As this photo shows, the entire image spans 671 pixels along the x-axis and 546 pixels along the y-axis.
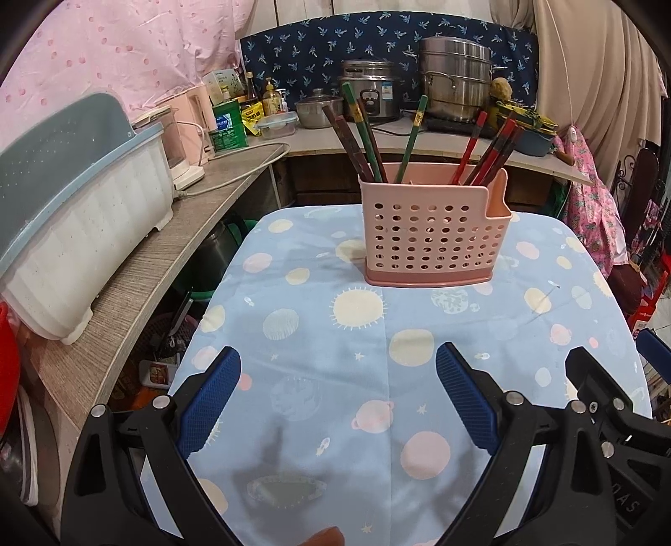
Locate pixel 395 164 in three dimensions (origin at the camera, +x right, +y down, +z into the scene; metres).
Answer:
(0.070, -0.127, 0.282)

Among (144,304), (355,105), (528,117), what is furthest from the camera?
(528,117)

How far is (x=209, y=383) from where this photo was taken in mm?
82

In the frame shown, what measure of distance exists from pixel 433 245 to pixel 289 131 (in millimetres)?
763

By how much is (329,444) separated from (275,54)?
1.422 metres

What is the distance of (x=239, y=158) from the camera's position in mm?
618

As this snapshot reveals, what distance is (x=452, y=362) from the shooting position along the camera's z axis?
95 millimetres

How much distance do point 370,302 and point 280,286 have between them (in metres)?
0.126

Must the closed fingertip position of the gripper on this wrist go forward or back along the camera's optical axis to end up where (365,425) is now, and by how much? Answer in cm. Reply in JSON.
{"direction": "forward", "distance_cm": 8.2}

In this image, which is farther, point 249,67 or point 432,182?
point 249,67

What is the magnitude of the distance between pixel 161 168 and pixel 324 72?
1.010 meters

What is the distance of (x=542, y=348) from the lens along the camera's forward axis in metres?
0.229

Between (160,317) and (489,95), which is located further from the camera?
(489,95)

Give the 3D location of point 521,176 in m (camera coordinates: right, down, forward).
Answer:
(0.647, -0.335, 0.683)

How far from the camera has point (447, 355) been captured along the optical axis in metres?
0.101

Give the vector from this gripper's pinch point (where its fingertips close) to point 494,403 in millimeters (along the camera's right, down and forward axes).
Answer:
(52, 8, -66)

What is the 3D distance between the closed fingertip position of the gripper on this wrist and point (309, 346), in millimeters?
162

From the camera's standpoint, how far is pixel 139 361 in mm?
479

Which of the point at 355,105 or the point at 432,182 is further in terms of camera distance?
the point at 432,182

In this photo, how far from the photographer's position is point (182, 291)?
0.606 meters

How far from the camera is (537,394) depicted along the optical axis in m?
0.193

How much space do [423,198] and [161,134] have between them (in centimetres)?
43.1

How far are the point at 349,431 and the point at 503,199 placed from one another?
0.321 m

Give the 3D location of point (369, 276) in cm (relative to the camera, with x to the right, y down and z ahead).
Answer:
(4.4, 0.6, 34.1)

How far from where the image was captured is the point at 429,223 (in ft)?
0.865

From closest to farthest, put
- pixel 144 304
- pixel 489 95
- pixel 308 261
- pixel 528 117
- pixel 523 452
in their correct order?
pixel 523 452 → pixel 144 304 → pixel 308 261 → pixel 528 117 → pixel 489 95

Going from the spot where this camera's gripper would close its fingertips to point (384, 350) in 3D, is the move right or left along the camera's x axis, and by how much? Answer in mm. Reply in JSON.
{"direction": "right", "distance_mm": 52}
